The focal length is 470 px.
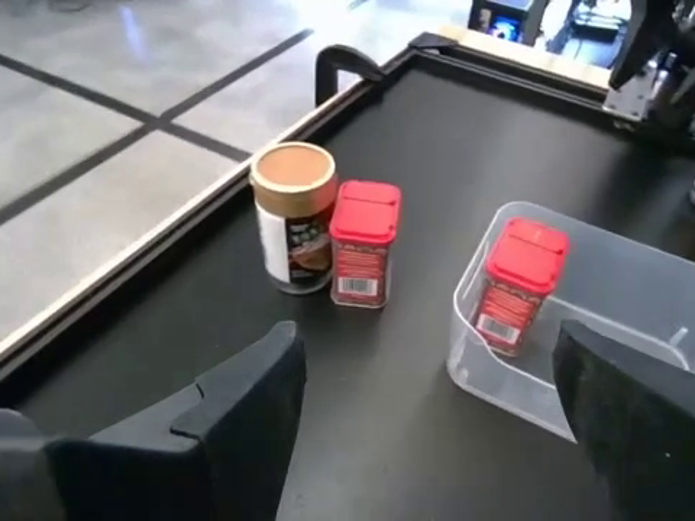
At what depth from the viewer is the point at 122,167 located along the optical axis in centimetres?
188.4

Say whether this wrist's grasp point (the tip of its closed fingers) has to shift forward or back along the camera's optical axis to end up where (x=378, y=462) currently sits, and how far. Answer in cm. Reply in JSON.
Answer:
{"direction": "forward", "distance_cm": 20.9}

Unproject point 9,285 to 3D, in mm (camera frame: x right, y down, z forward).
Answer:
(-993, 76, 1456)

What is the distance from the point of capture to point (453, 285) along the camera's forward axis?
0.435m

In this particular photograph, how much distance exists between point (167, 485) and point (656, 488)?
7.0 cm

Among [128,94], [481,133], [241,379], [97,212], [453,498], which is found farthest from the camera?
[128,94]

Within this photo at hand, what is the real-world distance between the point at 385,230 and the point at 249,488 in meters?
0.299

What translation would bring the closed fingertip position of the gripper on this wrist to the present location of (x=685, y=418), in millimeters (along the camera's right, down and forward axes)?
(28, 1, -47)

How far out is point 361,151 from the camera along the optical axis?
0.599 m

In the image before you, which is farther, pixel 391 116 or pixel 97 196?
pixel 97 196

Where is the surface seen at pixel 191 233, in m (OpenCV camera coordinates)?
(-0.150, -0.026, 0.470)

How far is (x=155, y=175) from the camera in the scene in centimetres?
184.8

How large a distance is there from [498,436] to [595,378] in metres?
0.274

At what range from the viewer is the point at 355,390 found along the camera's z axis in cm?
35.8

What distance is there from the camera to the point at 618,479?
0.077m

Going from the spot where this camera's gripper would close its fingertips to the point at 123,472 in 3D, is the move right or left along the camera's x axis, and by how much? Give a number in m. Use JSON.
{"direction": "left", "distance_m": 0.040}

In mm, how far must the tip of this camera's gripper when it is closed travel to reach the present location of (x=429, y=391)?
264

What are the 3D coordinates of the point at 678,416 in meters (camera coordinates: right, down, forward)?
(0.047, 0.022, 0.062)

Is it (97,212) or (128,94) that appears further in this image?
(128,94)

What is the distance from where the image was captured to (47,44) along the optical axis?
2.671 metres

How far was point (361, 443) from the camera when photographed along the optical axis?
12.89 inches

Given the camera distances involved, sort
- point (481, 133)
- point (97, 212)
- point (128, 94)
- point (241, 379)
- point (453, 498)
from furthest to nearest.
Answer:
1. point (128, 94)
2. point (97, 212)
3. point (481, 133)
4. point (453, 498)
5. point (241, 379)

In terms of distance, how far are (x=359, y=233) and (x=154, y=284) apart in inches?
7.89

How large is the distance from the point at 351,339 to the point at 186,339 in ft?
0.439

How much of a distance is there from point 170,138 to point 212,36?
1.108 meters

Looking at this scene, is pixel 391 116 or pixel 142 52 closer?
pixel 391 116

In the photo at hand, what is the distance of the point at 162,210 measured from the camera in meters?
1.700
